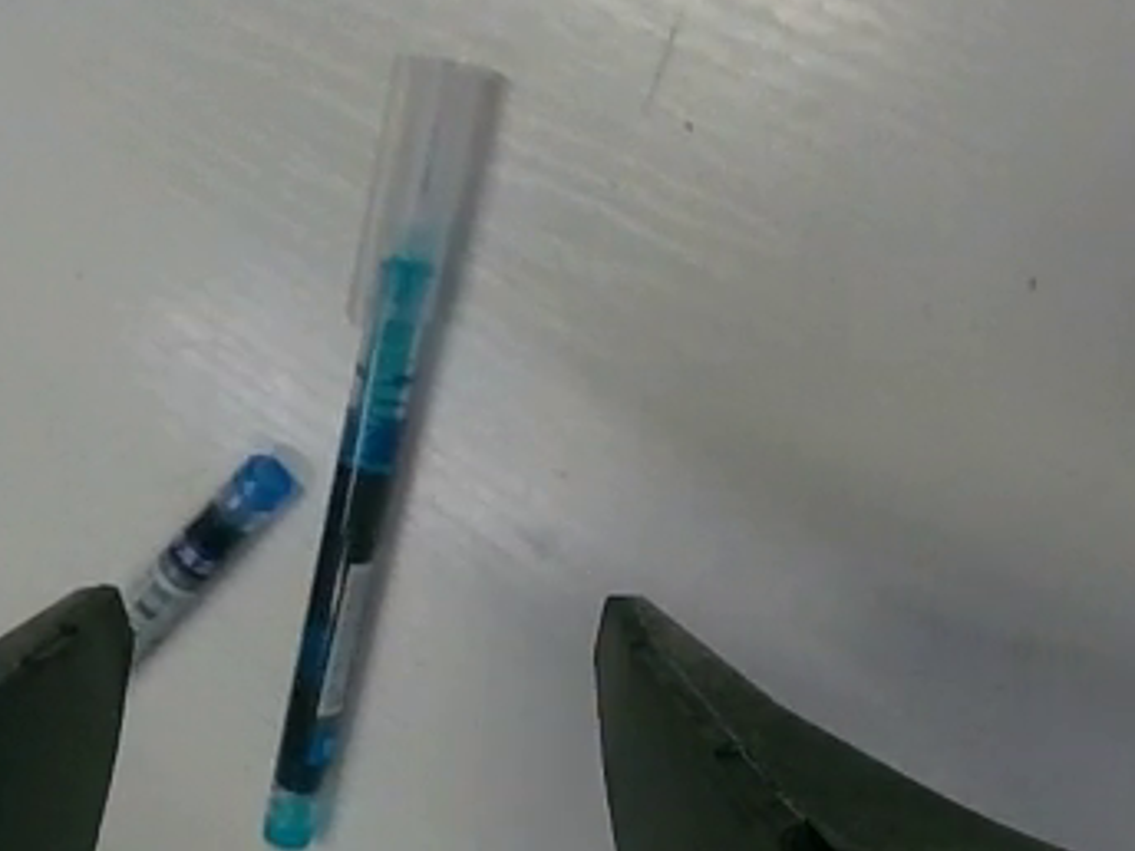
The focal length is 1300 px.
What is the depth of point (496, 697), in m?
0.217
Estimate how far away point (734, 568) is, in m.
0.195
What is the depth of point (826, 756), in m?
0.094
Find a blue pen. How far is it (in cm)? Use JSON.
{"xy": [447, 103], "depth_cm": 19.8}
